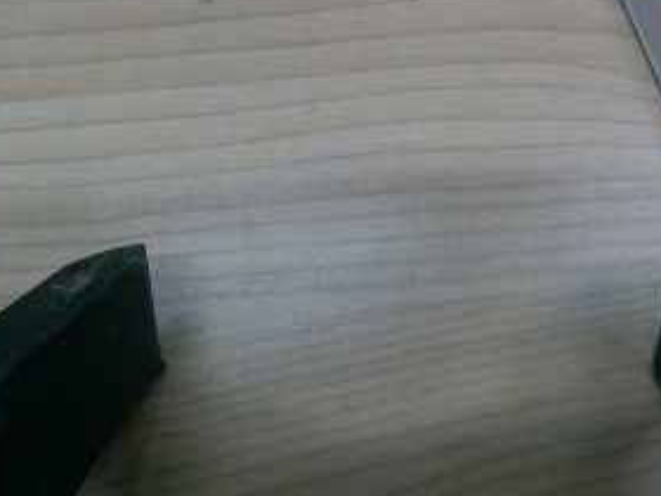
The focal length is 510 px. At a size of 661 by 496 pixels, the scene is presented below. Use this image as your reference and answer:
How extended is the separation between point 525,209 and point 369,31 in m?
0.062

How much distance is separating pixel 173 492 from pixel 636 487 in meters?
0.079

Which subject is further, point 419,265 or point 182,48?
point 182,48

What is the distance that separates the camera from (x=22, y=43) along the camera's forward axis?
135 millimetres

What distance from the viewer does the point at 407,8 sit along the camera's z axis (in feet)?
0.441

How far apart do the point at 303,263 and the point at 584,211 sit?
0.199 ft

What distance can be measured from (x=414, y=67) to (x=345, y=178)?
0.119ft

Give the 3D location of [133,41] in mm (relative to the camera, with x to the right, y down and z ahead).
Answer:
(-50, -53, 133)

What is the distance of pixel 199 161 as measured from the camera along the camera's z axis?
0.383ft

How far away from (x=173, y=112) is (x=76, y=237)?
0.119 ft

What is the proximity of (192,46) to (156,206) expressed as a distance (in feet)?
0.153

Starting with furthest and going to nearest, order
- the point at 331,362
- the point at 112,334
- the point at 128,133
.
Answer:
the point at 128,133 > the point at 331,362 > the point at 112,334

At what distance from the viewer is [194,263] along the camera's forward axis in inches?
4.18

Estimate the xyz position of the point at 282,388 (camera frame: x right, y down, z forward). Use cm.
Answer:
(-0.9, 2.6, 9.5)

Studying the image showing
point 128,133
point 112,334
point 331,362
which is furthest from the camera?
point 128,133

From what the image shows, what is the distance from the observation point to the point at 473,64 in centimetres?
12.5

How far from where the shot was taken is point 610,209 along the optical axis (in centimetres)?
10.6

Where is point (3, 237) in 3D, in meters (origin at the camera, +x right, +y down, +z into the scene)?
(-0.068, -0.002, 0.111)

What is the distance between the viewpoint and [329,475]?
0.088 meters

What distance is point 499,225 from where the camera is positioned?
106 mm

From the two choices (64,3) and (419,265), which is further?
(64,3)

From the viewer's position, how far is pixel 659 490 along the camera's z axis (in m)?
0.083
